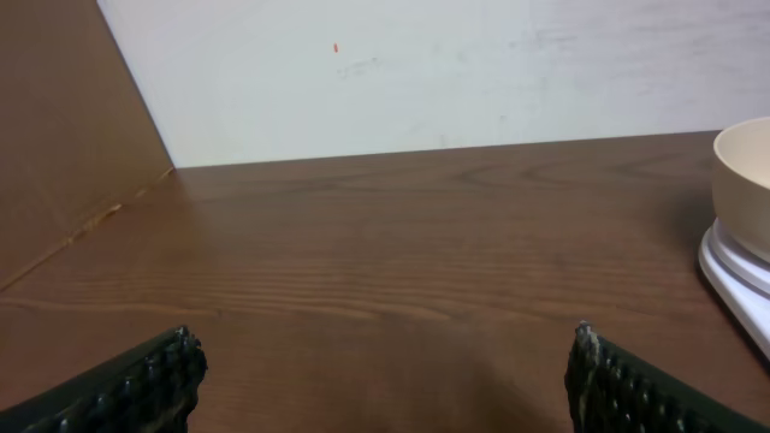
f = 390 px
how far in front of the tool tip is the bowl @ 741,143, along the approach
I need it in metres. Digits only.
0.240
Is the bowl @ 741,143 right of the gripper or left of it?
right
